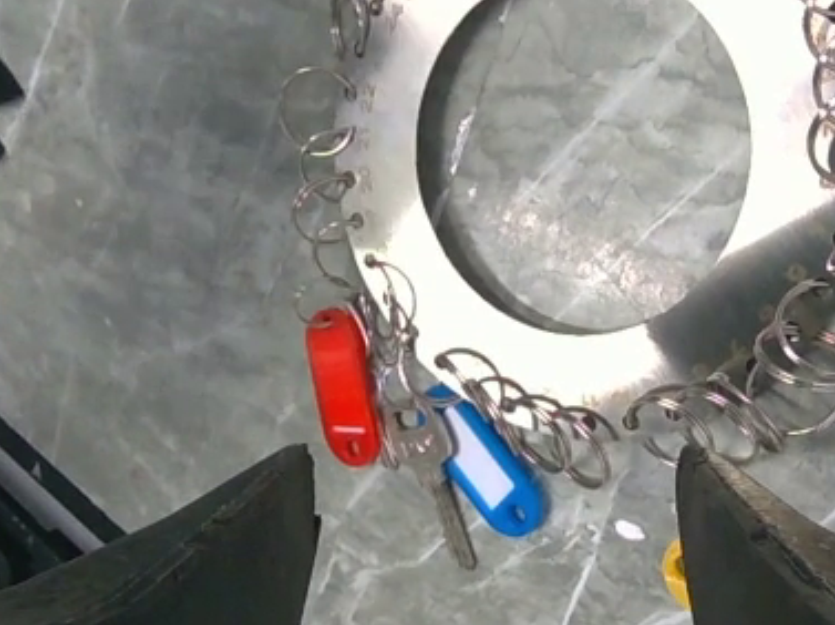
Q: If a scanner swept across the photo starting from its left edge, which would it reach first, the blue tag near (495, 479) or the red-tagged key near (337, 351)?
A: the red-tagged key
Q: After turning the image a quarter turn counterclockwise, would the blue tag near (495, 479) sit above or below the red-tagged key near (337, 351)?
A: above
